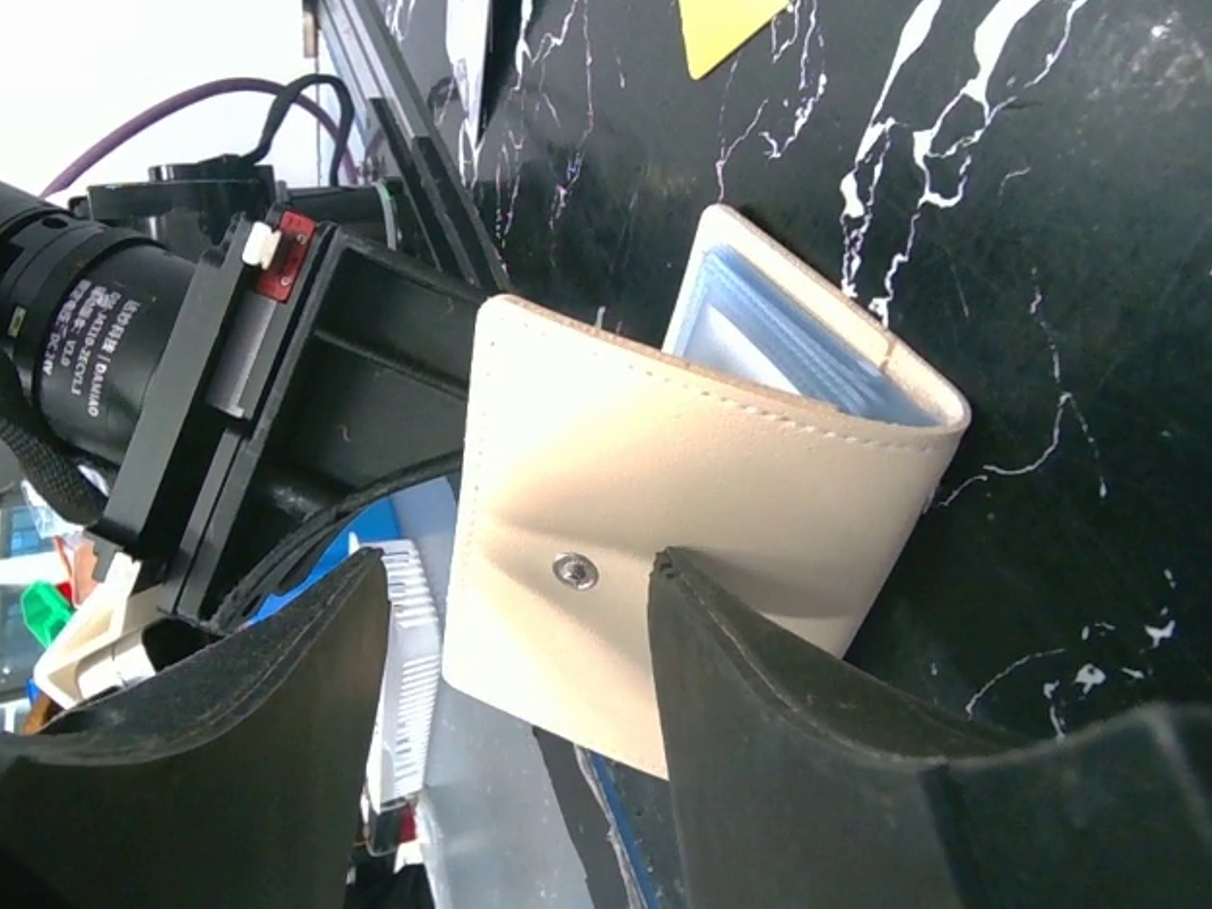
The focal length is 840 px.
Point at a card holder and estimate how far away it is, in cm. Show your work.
Location: (637, 454)
Opposite edges: (472, 383), (871, 602)
Span in the image = √((871 - 472)² + (602 - 383)²) = 455 px
Actual span ≈ 7.8 cm
Distance from the camera = focal length · actual span / span in the image = 840 · 7.8 / 455 = 14.4 cm
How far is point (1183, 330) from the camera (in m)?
0.099
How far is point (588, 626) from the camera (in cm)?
15.8
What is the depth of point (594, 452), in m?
0.140
